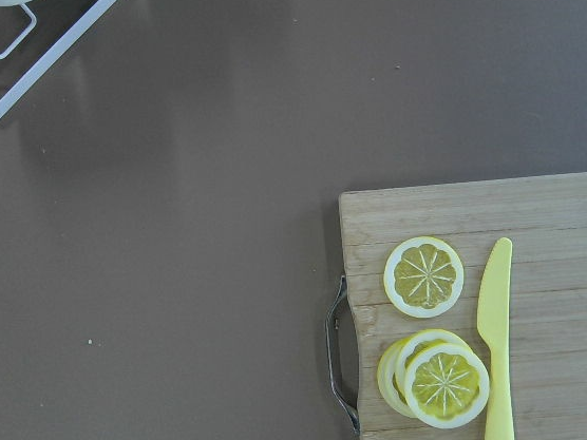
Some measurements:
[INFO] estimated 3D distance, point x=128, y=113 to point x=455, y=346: 30 cm.
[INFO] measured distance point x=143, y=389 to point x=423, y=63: 33 cm.
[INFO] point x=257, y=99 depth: 38 cm.
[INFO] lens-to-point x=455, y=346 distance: 33 cm.
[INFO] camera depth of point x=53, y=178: 38 cm.
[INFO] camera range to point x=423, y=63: 38 cm.
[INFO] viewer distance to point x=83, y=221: 38 cm.
